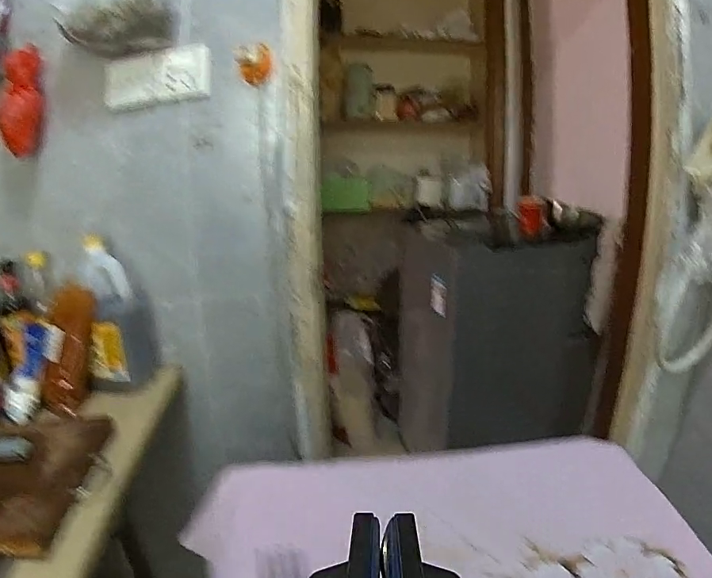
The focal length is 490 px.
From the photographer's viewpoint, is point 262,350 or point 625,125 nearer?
point 262,350

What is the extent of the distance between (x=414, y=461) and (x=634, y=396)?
27.79 inches

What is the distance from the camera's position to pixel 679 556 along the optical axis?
351 millimetres

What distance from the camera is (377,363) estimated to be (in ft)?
6.224

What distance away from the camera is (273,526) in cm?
42.8

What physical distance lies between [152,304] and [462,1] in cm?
198.0

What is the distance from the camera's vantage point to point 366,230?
2.097m

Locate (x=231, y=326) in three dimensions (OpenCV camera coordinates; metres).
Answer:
(-0.215, 0.059, 0.823)

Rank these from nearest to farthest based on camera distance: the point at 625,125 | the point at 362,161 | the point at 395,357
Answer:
1. the point at 625,125
2. the point at 395,357
3. the point at 362,161

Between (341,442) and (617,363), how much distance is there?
1.189 metres

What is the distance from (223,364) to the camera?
0.835 m

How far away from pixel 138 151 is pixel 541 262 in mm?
994

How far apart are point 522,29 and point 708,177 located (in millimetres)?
1349

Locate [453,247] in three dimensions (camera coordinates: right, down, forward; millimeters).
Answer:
(240, -108, 1214)

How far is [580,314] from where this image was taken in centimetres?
129.5

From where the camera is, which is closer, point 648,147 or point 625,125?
point 648,147

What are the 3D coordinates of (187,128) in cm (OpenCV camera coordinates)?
(-26.9, -27.2, 73.4)

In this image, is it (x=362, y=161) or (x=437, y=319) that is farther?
(x=362, y=161)

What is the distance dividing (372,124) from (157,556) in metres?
1.811

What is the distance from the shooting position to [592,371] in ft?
4.417

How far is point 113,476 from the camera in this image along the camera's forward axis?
19.90 inches

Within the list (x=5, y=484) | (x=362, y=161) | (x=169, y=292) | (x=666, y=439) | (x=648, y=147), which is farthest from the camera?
(x=362, y=161)

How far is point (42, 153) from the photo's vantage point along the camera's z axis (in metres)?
0.707
